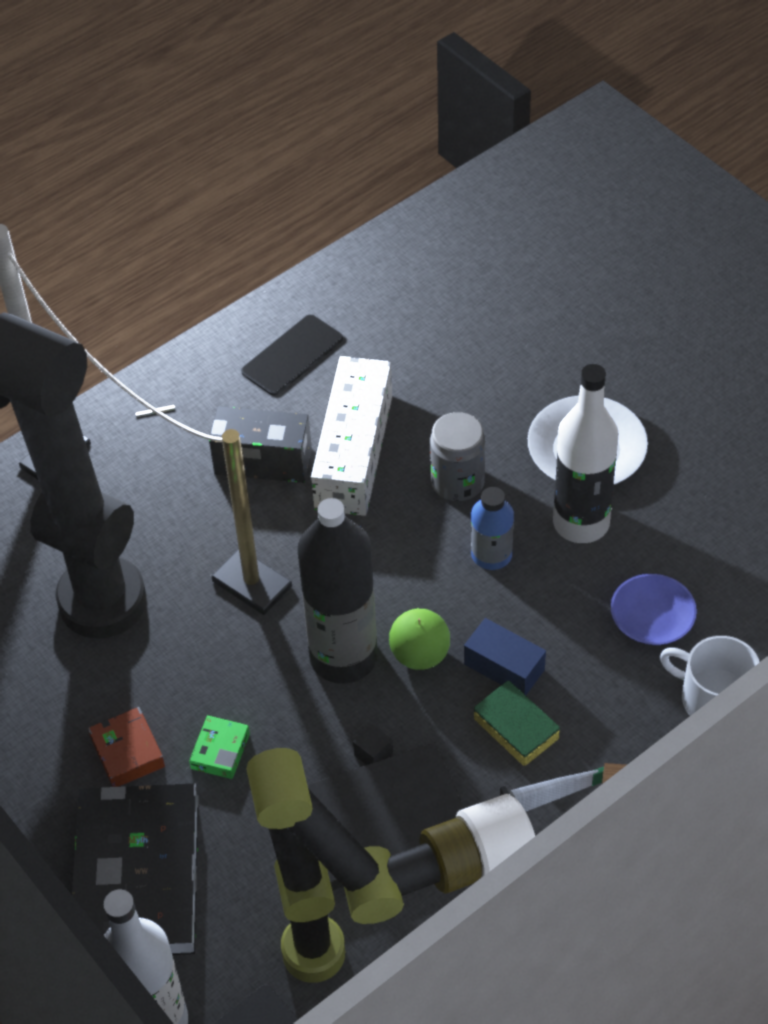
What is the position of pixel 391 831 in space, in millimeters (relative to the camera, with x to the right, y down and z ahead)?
(9, 380, 2370)

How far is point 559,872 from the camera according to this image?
5.786ft

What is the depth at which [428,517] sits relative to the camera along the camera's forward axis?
267.7 cm

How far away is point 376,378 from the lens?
273.1 cm

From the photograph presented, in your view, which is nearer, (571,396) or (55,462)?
(55,462)

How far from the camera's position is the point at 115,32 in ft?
13.92

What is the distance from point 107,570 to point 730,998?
95.1 cm

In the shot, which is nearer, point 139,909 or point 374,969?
point 374,969

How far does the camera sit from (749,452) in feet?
8.95

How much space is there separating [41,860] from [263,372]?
45.48 inches

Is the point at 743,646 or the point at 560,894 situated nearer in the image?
the point at 560,894

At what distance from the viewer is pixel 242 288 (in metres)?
3.78

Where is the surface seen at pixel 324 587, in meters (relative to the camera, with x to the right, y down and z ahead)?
(-0.070, 0.089, 2.355)

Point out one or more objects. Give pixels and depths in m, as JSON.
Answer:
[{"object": "bowl", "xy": [653, 609], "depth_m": 2.572}]

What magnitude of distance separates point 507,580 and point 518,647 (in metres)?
0.14

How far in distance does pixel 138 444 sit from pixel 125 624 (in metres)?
0.31

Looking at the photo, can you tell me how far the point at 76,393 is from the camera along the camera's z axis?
222.5cm

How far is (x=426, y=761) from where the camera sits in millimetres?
2425
